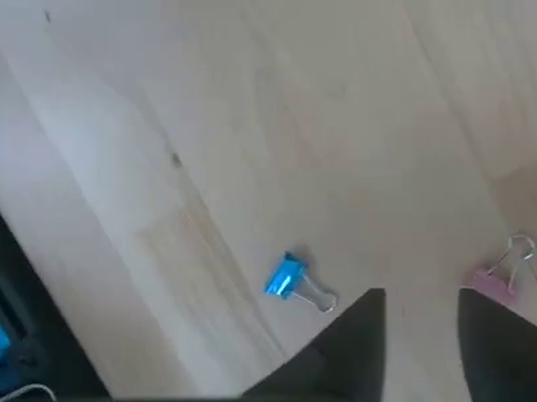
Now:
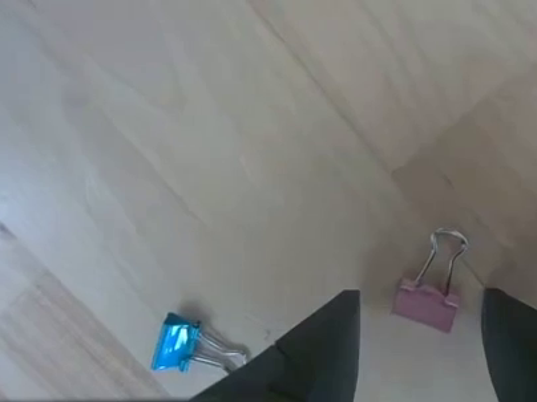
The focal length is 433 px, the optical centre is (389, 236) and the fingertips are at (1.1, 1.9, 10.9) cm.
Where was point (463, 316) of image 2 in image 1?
[517, 304]
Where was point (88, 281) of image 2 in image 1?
[228, 216]
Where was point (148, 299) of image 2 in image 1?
[270, 236]
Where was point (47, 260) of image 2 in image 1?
[201, 189]
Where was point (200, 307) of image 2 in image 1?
[308, 252]
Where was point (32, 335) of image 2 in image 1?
[172, 245]
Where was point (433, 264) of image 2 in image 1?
[504, 261]
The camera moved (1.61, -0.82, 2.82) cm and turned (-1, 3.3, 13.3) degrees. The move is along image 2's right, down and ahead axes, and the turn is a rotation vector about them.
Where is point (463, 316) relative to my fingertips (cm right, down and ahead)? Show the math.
Same point in image 1: (517, 304)
Lens distortion: small
With the camera's turn undone = (517, 304) rotated by (1, -3.3, -13.3) degrees = (501, 267)
Disparity in y = 267 − 316 = -49 px
Pixels from centre = 267 − 236 = 31 px
Depth = (focal length × move down − pixels from centre × move ahead) ÷ disparity = (433 × (-0.82) − 31 × 2.82) ÷ (-49) = (-355.06 − 87.42) ÷ (-49) = -442.48 ÷ (-49) = 9.0 cm
Right of the camera = (x − centre x) × depth ÷ focal length = (463 − 389) × 9.0 ÷ 433 = 1.5 cm
Down from the camera = (y − centre y) × depth ÷ focal length = (316 − 236) × 9.0 ÷ 433 = 1.7 cm
From the fingertips = (right, down, depth) − fingertips = (1.5, 1.7, 9.0) − (1.1, 1.9, 10.9) = (0.4, -0.2, -1.9) cm
Would closing now pinch that exact spot? yes
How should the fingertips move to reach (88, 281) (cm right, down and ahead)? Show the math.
Same point in image 1: (228, 216)
Lens distortion: small
With the camera's turn undone = (228, 216) rotated by (1, -3.3, -13.3) degrees = (198, 249)
Disparity in x = 198 − 88 = 110 px
Pixels from centre = 198 − 389 = -191 px
Depth = (focal length × move right − pixels from centre × move ahead) ÷ disparity = (433 × 1.61 − (-191) × 2.82) ÷ 110 = (697.13 − (-538.62)) ÷ 110 = 1235.75 ÷ 110 = 11.2 cm
Right of the camera = (x − centre x) × depth ÷ focal length = (88 − 389) × 11.2 ÷ 433 = -7.8 cm
Down from the camera = (y − centre y) × depth ÷ focal length = (281 − 236) × 11.2 ÷ 433 = 1.2 cm
From the fingertips = (right, down, depth) − fingertips = (-7.8, 1.2, 11.2) − (1.1, 1.9, 10.9) = (-8.9, -0.7, 0.3) cm
Would closing now pinch that exact spot? no
